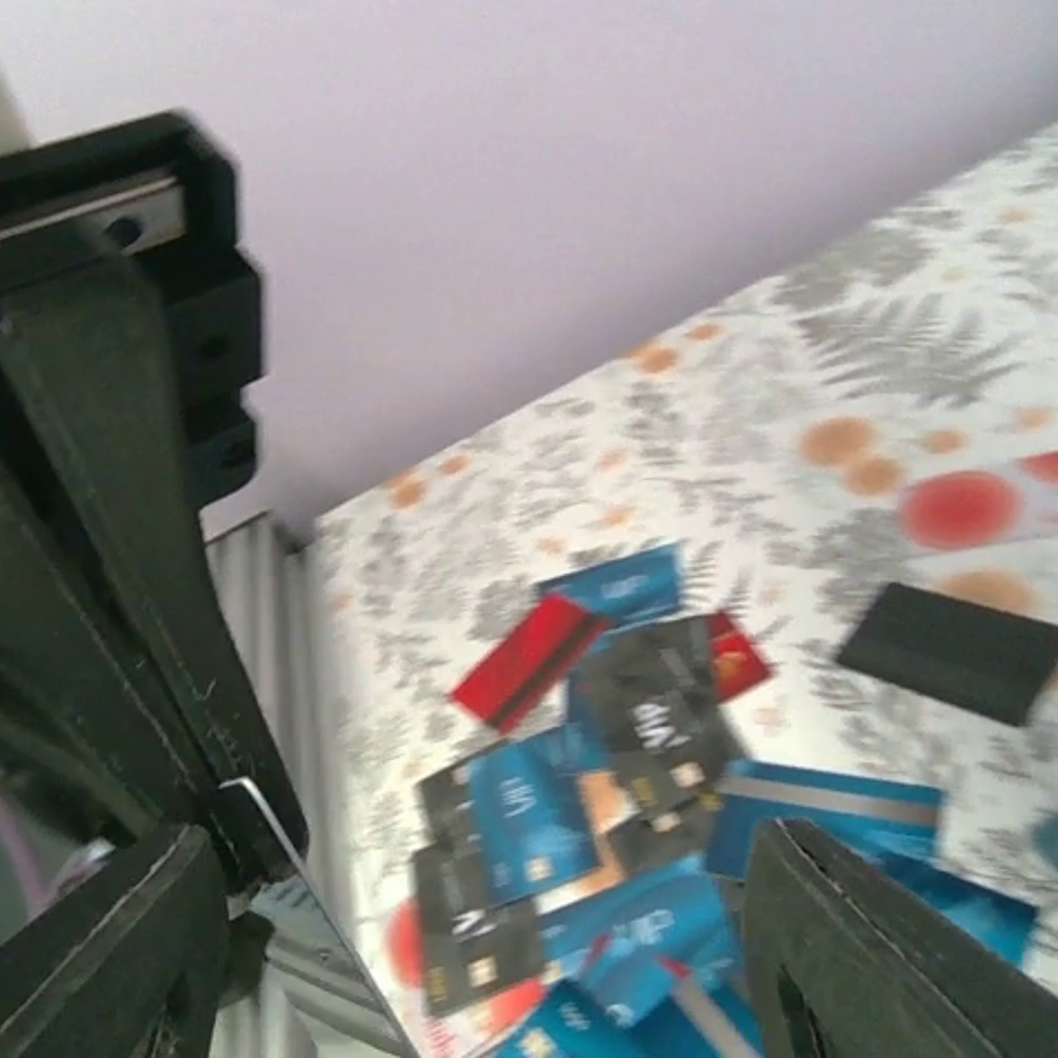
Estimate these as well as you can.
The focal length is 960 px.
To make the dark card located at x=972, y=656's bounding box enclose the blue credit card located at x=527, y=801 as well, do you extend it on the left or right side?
Left
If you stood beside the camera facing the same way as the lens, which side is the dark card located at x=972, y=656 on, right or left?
Right
